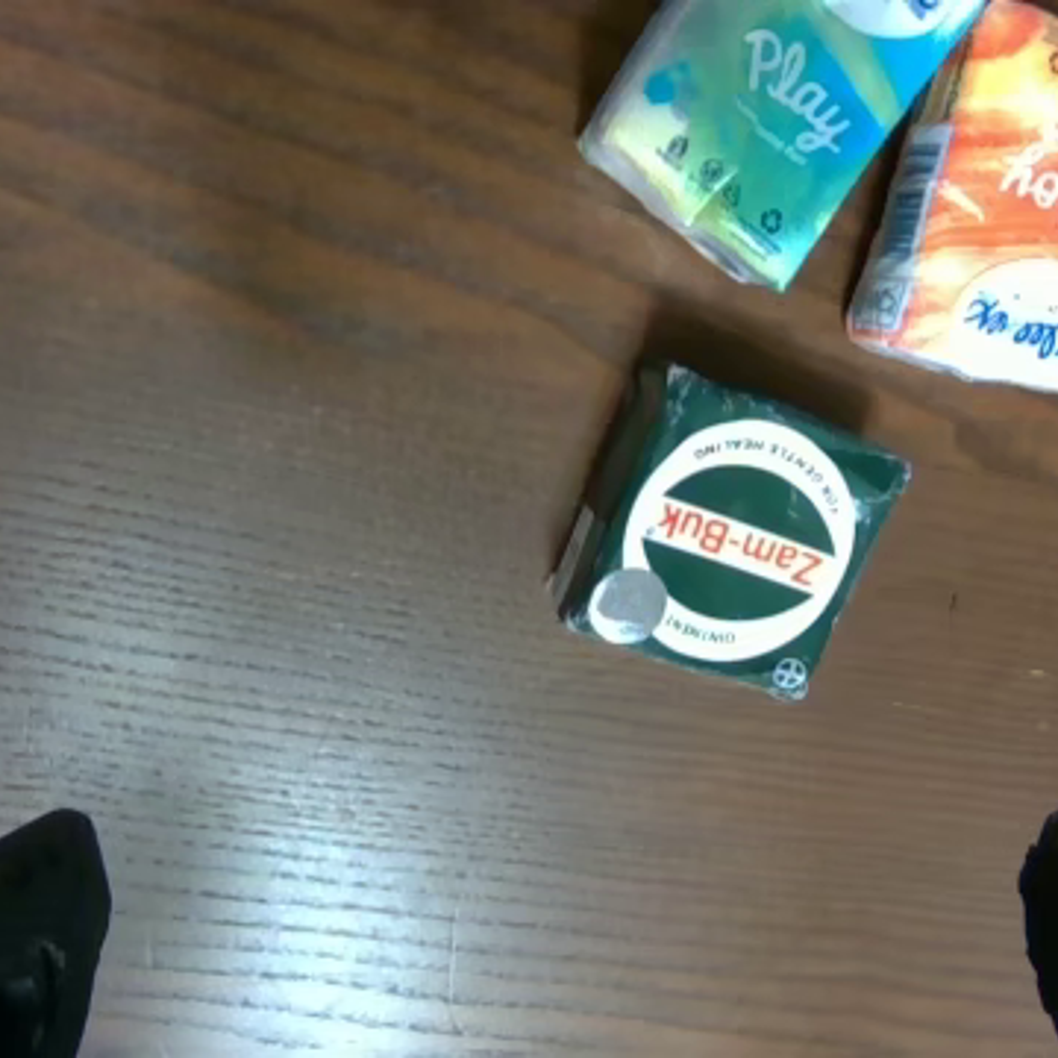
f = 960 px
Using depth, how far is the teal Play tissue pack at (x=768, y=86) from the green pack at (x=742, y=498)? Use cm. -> ~8.1 cm
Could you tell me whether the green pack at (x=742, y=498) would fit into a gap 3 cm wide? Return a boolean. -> false
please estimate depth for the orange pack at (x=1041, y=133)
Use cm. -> ~20.0 cm
